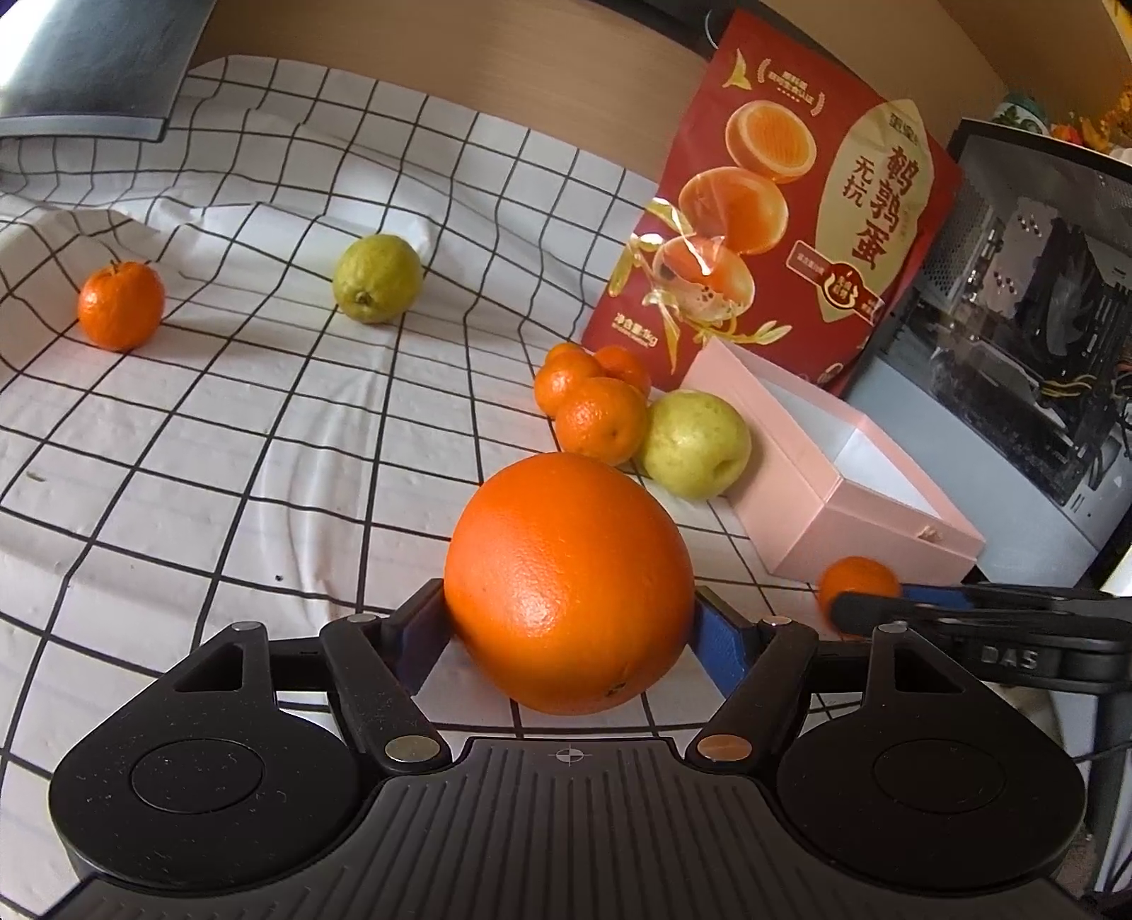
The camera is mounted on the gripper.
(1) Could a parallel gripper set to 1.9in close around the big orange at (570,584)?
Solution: No
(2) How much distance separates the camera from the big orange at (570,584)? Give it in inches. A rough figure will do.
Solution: 4in
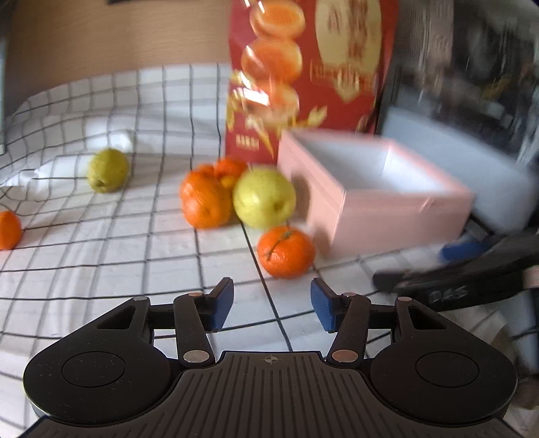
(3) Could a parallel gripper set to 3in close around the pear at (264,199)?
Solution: Yes
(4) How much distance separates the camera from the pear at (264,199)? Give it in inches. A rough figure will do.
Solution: 9in
